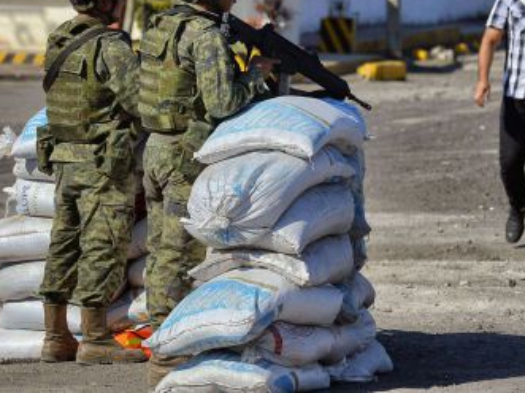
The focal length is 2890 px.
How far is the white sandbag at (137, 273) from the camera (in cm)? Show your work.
Opposite edges: (139, 257), (137, 287)
True size ≈ 14.0 cm
Size in the image = √((139 - 137)² + (287 - 257)²) = 30 px
Depth = focal length · true size / size in the image = 2890 · 14.0 / 30 = 1348.7 cm
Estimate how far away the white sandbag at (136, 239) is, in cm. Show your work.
Opposite edges: (137, 221), (136, 258)
True size ≈ 16.6 cm
Size in the image = √((137 - 136)² + (258 - 221)²) = 37 px
Depth = focal length · true size / size in the image = 2890 · 16.6 / 37 = 1296.6 cm
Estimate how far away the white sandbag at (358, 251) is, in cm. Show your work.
Opposite edges: (358, 236), (360, 269)
True size ≈ 14.2 cm
Size in the image = √((360 - 358)² + (269 - 236)²) = 33 px
Depth = focal length · true size / size in the image = 2890 · 14.2 / 33 = 1243.6 cm
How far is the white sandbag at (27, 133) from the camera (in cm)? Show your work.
Opposite edges: (42, 108), (26, 158)
True size ≈ 24.8 cm
Size in the image = √((42 - 26)² + (158 - 108)²) = 52 px
Depth = focal length · true size / size in the image = 2890 · 24.8 / 52 = 1378.3 cm
